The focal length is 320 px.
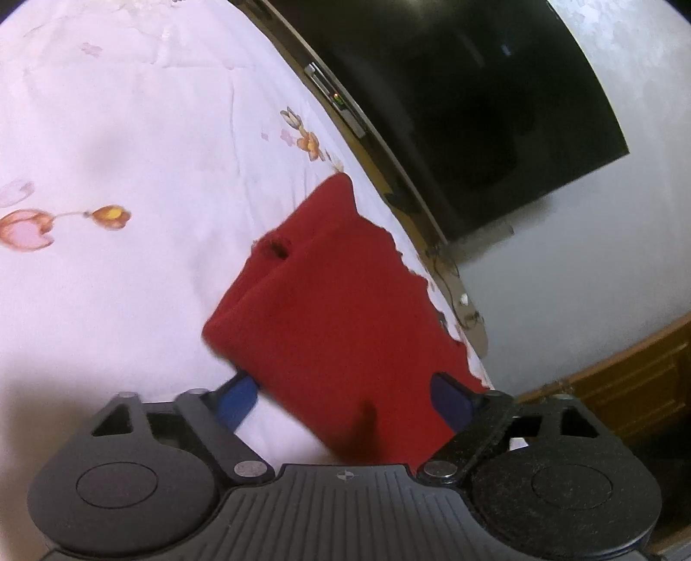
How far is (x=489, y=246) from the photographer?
114.2cm

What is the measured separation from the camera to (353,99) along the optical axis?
0.724 meters

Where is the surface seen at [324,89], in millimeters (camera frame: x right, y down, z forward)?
(-59, -542, 714)

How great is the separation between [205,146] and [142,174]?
48 millimetres

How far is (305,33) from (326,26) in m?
0.059

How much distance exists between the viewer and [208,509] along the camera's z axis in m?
0.048

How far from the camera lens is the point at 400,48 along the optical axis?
24.56 inches

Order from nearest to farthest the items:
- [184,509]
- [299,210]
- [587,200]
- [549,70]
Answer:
[184,509] < [299,210] < [549,70] < [587,200]

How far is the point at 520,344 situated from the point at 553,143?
93.3cm

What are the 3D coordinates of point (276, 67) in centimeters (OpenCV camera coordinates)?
(-7.7, -24.9, 27.9)

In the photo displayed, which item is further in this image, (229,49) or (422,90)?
(422,90)

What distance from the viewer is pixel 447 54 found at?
0.608m

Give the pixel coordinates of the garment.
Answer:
(337, 311)

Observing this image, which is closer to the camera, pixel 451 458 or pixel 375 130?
pixel 451 458

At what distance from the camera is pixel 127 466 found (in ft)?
0.171

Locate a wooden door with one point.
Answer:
(626,380)

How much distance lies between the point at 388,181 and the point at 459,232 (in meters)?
0.245

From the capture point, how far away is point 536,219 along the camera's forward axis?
1.040 meters

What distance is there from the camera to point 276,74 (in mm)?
271
